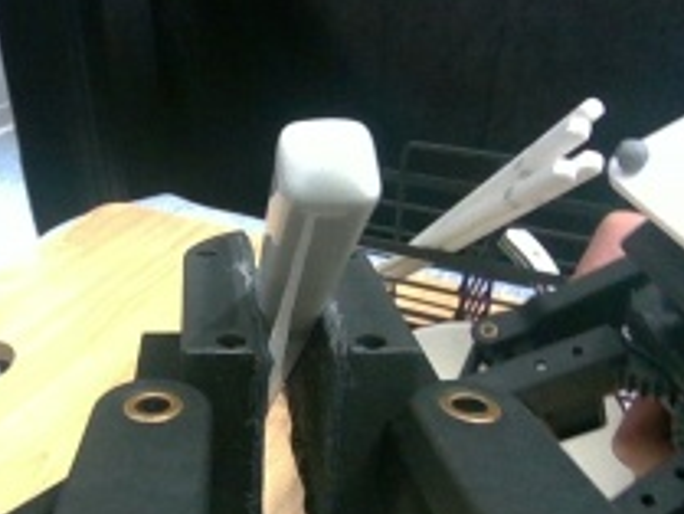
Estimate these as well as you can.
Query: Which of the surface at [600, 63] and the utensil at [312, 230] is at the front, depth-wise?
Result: utensil at [312, 230]
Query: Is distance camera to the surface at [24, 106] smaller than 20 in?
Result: no
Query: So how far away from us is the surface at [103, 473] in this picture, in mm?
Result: 60
